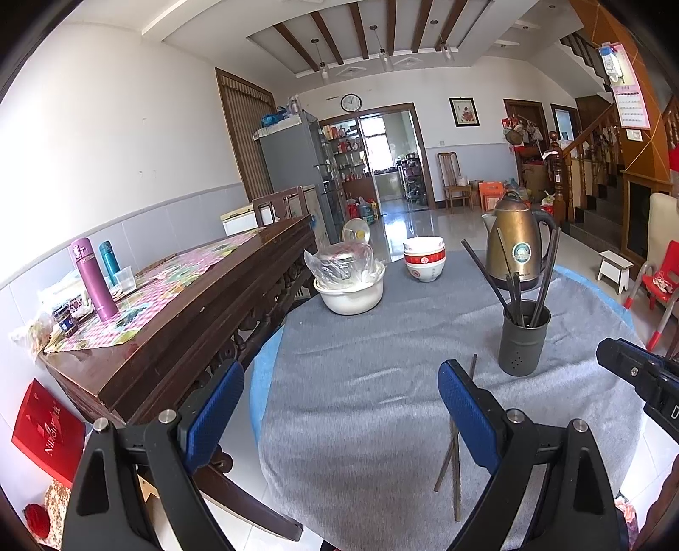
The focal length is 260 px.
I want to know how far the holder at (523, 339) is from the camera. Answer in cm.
around 30.4 centimetres
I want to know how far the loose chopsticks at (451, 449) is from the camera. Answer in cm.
around 27.0 centimetres
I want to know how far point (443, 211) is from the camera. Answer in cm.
around 419.5 centimetres
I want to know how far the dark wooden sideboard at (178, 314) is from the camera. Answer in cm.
around 37.6 centimetres
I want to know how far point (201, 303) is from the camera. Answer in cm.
around 43.6 centimetres
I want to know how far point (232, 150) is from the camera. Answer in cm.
around 222.4 centimetres
